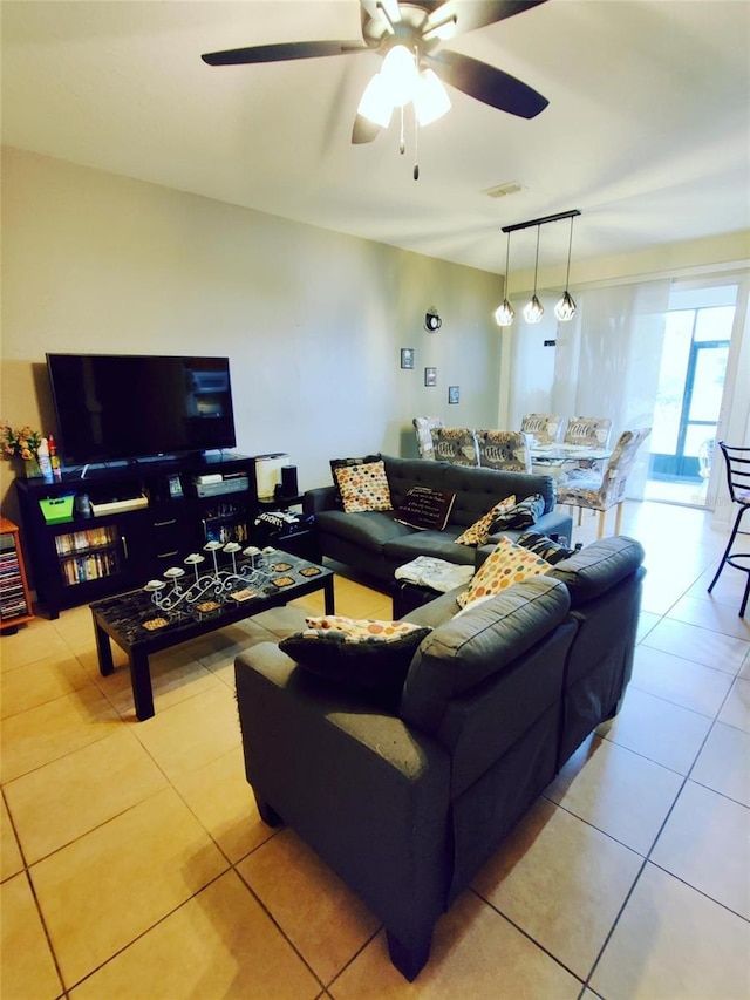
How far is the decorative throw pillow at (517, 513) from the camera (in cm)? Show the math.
Edge pixels: (489, 534), (545, 502)
Actual size ≈ 38.2 cm
Size in the image = √((545 - 489)² + (534 - 502)²) = 64 px
Focal length ≈ 480 px
Depth = focal length · actual size / size in the image = 480 · 38.2 / 64 = 286.5 cm
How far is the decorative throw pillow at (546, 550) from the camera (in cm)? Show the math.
Edge pixels: (523, 533), (566, 559)
Actual size ≈ 22.7 cm
Size in the image = √((566 - 523)² + (559 - 533)²) = 50 px
Depth = focal length · actual size / size in the image = 480 · 22.7 / 50 = 217.9 cm
